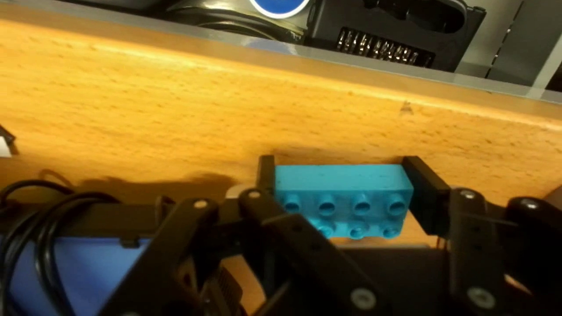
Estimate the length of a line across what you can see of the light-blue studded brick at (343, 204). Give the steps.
Real size ~ 3.6 cm
Edge pixels: (343, 165), (344, 237)
Size in the image = sqrt((344 - 343)**2 + (237 - 165)**2) = 72 px
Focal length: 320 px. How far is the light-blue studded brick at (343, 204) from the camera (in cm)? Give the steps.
Distance = focal length * real size / size in the image = 320 * 3.6 / 72 = 16.0 cm
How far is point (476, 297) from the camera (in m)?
0.068
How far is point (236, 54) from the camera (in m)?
0.157
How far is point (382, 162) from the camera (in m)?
0.171
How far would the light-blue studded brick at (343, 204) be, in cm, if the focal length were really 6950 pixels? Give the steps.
Distance = focal length * real size / size in the image = 6950 * 3.6 / 72 = 347.5 cm
